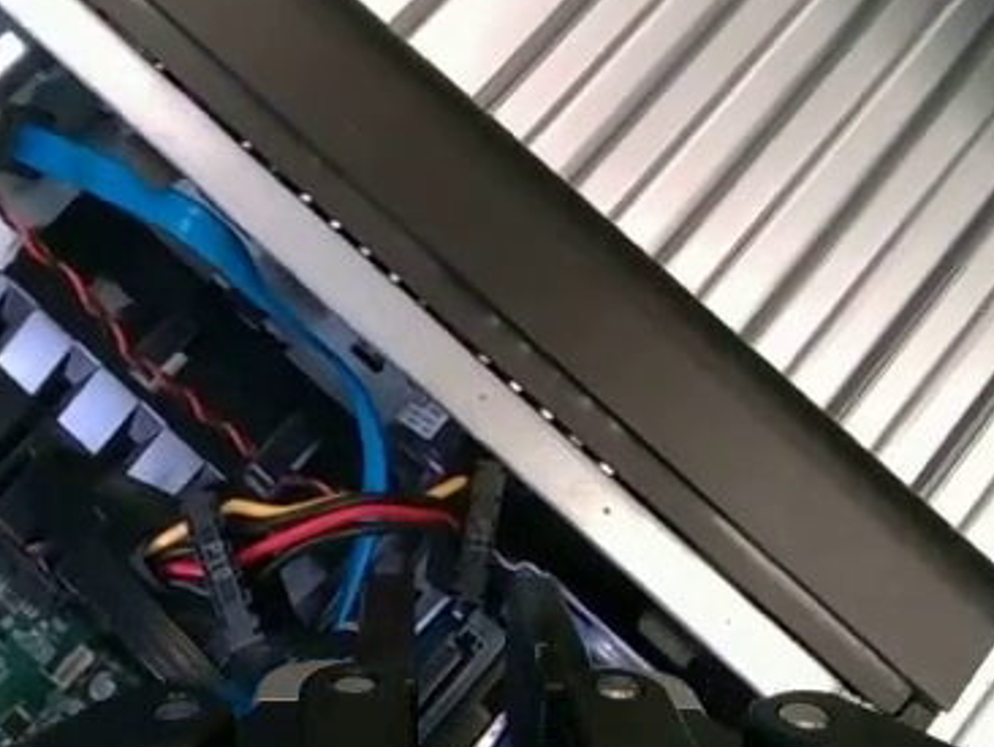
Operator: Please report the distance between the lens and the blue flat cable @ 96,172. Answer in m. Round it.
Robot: approx. 0.20 metres
